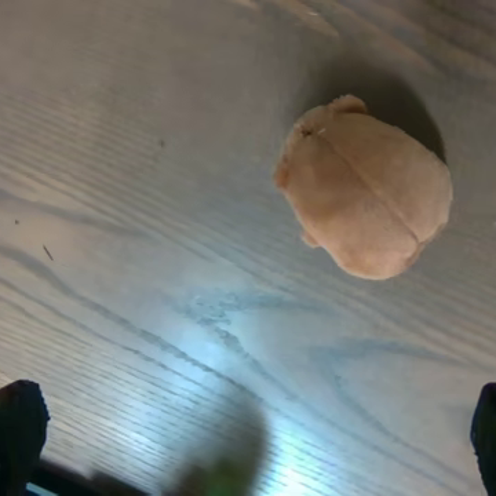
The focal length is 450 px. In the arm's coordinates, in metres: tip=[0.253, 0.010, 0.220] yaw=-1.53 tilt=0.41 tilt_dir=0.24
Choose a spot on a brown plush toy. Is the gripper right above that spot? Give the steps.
Brown plush toy: pixel (364, 183)
Spot straight below the gripper: (278, 278)
Gap right in the image ≈ 0.047 m
Gap up in the image ≈ 0.062 m
Image right, in the arm's axes = (cos(yaw), sin(yaw)) = (cos(-1.53), sin(-1.53)) = (0.041, -0.999)
Image up, in the arm's axes = (-sin(yaw), cos(yaw)) = (0.999, 0.041)
Move = gap right × image right + gap up × image up = 0.047 × (0.041, -0.999) + 0.062 × (0.999, 0.041) = (0.064, -0.044) m
Target = tip + move = (0.253, 0.010) + (0.064, -0.044) = (0.317, -0.034) m
Distance to move = √(0.064² + (-0.044)²) = 0.078 m
Lined up (within 0.02 m)? 0.078 ≥ 0.02, so no
